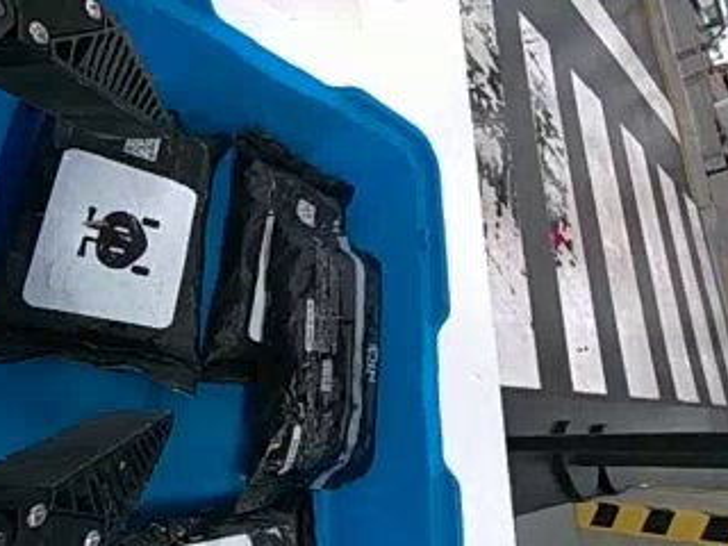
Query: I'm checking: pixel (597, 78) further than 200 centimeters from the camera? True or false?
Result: true
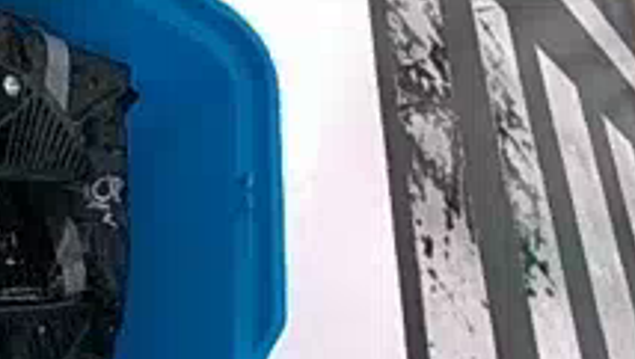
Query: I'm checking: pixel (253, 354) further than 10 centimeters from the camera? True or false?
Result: true
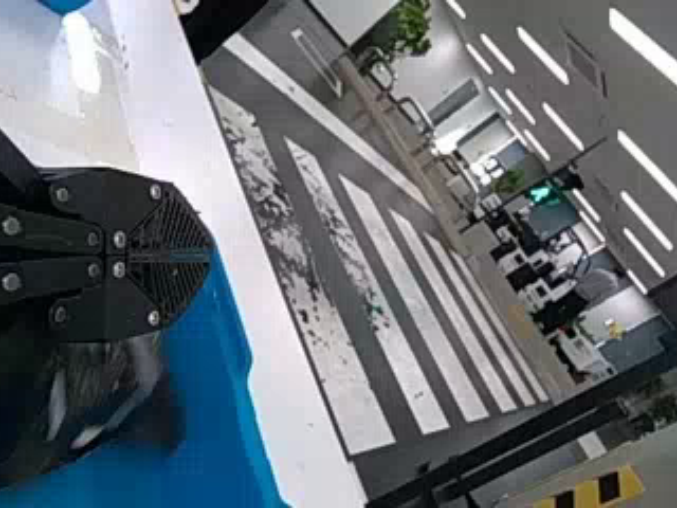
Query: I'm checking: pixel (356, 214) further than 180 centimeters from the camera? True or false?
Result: true
